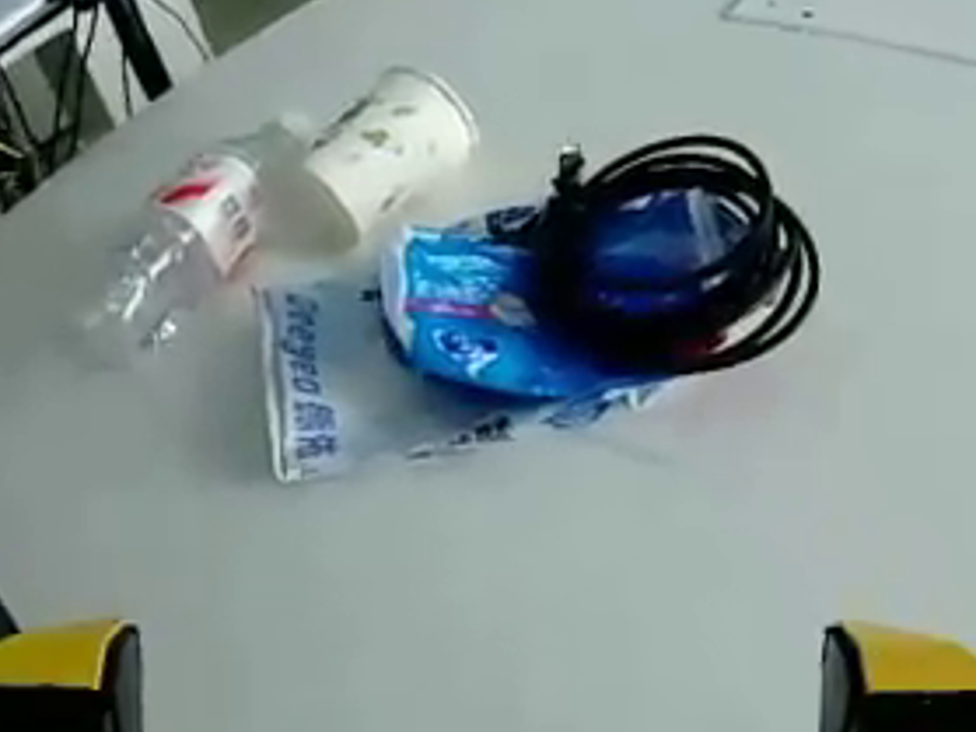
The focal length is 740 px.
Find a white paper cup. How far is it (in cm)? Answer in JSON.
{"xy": [407, 134], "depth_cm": 35.2}
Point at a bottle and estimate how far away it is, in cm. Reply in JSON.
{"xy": [197, 236], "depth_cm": 34.5}
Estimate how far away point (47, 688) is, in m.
0.08
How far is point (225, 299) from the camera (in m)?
0.37
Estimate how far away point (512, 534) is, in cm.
23.4
